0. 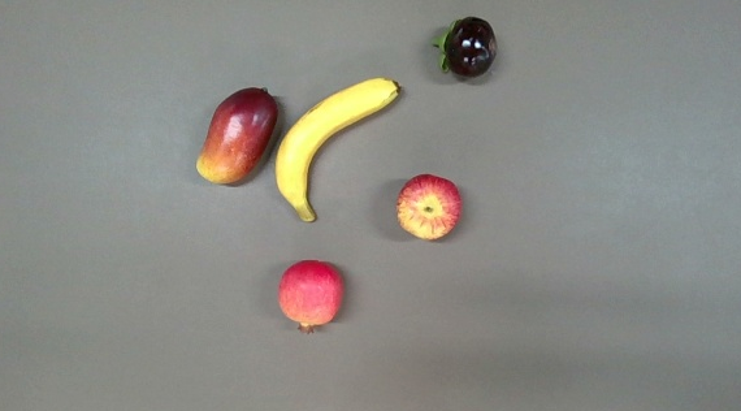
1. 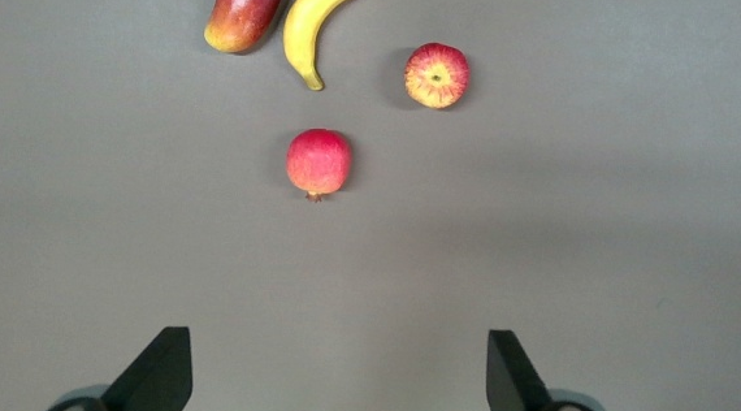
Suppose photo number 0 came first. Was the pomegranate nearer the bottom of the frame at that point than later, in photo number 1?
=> yes
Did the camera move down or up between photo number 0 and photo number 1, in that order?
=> down
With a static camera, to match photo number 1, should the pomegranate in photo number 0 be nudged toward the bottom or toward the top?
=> toward the top
